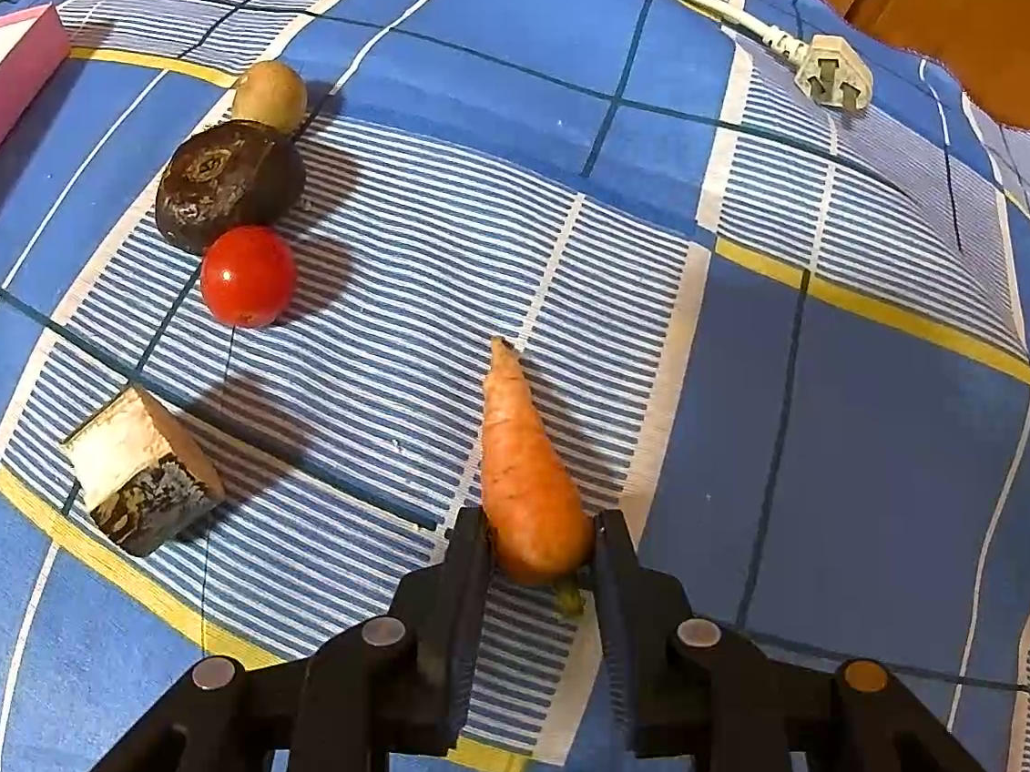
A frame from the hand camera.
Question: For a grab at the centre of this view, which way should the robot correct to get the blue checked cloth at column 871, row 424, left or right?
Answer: Right

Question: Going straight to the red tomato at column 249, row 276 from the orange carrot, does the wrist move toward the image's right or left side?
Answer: Left

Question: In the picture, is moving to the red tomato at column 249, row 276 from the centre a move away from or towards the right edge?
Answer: Away from

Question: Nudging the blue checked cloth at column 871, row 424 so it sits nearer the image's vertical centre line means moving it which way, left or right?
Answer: Left

